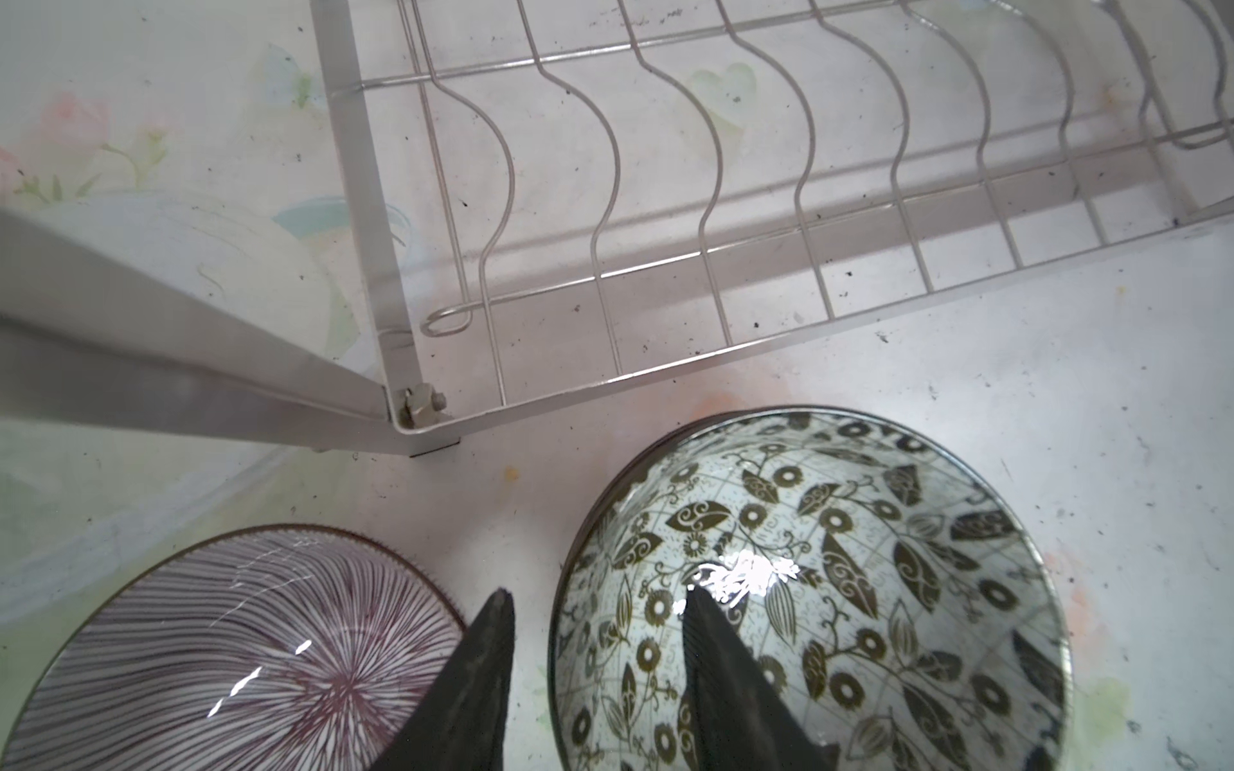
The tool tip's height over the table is 0.08 m.
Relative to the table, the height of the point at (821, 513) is 0.04 m.
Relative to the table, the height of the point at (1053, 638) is 0.08 m.
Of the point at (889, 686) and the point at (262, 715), the point at (262, 715) is lower.
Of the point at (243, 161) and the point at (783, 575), the point at (783, 575) is higher.
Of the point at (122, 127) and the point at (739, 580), the point at (739, 580) is higher.
